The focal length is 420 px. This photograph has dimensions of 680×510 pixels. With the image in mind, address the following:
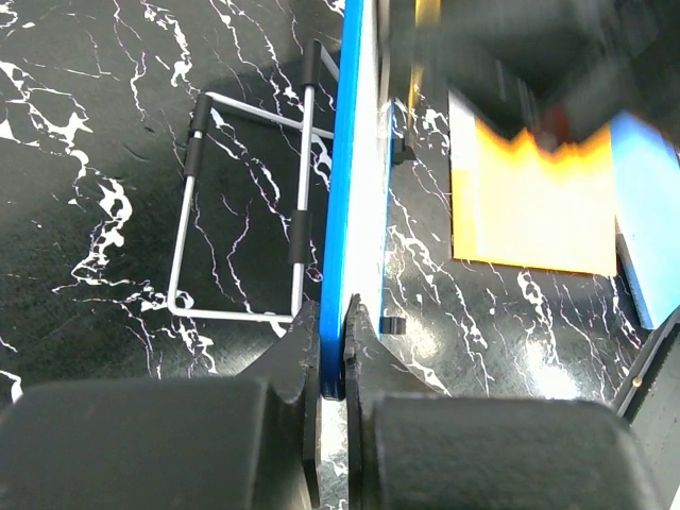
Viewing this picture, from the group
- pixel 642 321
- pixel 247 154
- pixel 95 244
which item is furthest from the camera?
pixel 642 321

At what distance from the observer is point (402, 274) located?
35.5 cm

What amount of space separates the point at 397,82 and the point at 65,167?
0.201 metres

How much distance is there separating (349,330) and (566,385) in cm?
41.8

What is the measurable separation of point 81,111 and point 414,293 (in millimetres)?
276

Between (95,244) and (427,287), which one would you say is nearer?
(95,244)

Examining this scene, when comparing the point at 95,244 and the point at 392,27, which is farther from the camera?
the point at 95,244

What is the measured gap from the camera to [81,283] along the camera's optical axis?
241 millimetres

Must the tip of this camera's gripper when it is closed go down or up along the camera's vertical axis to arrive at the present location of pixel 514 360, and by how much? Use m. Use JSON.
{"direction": "down", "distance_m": 0.081}

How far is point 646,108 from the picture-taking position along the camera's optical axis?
0.137m

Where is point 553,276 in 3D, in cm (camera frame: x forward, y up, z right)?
(45.3, -2.0, 23.2)

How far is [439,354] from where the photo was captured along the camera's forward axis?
1.190 feet

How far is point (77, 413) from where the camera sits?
3.2 centimetres

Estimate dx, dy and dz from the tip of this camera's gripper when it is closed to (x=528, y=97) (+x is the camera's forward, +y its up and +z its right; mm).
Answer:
(13, 83, 76)

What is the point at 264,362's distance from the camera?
9.2 centimetres

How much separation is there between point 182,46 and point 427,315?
0.283m

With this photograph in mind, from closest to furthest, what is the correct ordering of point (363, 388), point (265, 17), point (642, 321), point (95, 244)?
1. point (363, 388)
2. point (95, 244)
3. point (265, 17)
4. point (642, 321)

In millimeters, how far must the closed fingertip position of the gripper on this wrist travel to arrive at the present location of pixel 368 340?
40

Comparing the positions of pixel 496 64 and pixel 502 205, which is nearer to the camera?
pixel 496 64

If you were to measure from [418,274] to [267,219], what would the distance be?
0.466ft

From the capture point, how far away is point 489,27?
0.148 meters

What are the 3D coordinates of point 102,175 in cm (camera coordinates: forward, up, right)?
(25.4, 5.1, -14.8)

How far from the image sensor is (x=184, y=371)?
0.262 meters

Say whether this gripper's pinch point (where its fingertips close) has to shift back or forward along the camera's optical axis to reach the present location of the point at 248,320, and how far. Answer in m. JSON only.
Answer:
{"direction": "forward", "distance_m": 0.137}

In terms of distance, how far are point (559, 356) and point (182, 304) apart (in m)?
0.387

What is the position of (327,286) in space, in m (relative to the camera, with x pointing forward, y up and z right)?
(0.110, -0.007, -0.004)

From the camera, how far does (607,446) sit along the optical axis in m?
0.032
